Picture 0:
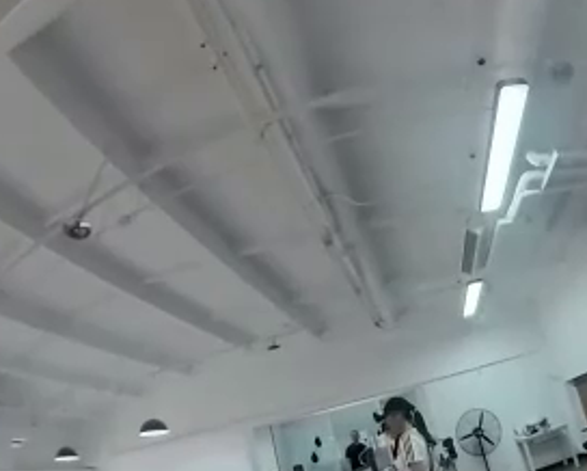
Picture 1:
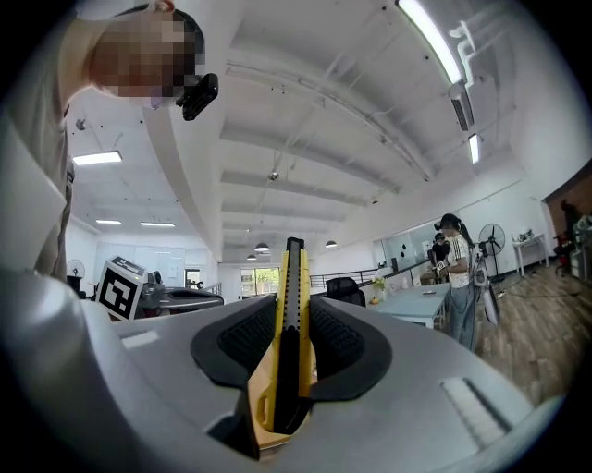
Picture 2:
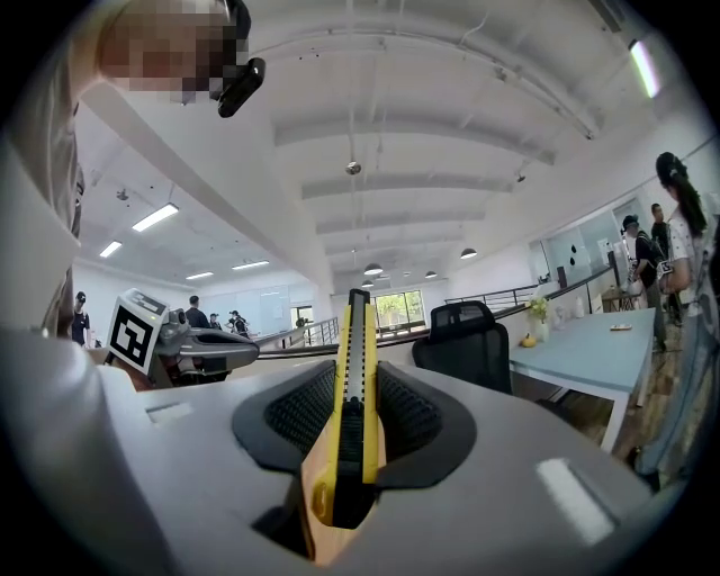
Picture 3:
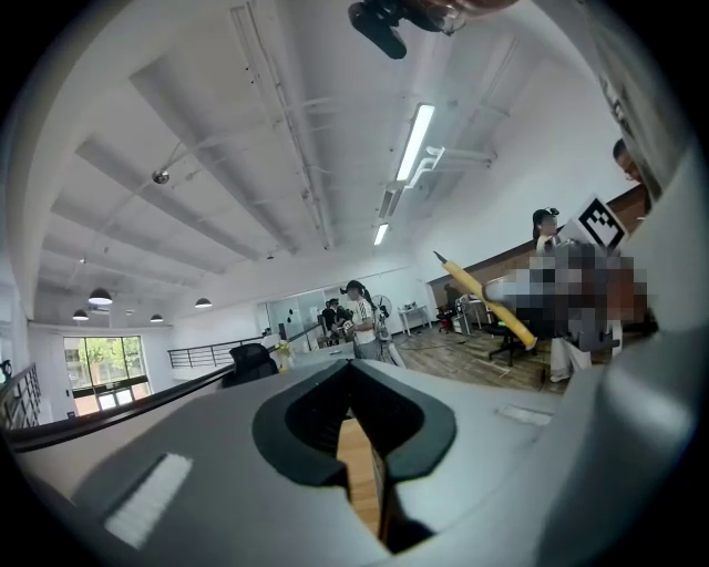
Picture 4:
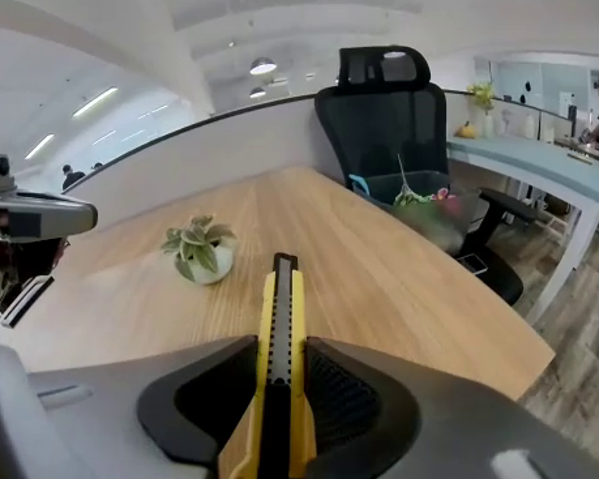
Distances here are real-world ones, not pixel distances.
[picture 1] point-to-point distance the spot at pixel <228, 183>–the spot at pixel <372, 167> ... 3.95 metres
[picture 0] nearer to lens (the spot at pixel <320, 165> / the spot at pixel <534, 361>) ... the spot at pixel <320, 165>
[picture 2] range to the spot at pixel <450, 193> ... 3.70 metres
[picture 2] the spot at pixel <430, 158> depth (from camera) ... 2.67 metres
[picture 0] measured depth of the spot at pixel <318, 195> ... 3.02 metres
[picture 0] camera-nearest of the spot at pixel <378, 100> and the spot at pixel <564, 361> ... the spot at pixel <378, 100>
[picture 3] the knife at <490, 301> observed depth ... 0.14 metres
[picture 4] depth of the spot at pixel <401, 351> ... 0.13 metres
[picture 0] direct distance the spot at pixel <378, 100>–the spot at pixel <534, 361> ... 4.95 metres
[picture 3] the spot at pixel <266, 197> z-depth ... 2.88 metres
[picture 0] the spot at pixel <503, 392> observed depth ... 4.22 metres
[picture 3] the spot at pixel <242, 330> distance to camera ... 5.06 metres
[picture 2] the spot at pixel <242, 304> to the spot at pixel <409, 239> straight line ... 6.75 metres
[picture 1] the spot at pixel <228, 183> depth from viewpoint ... 3.52 metres
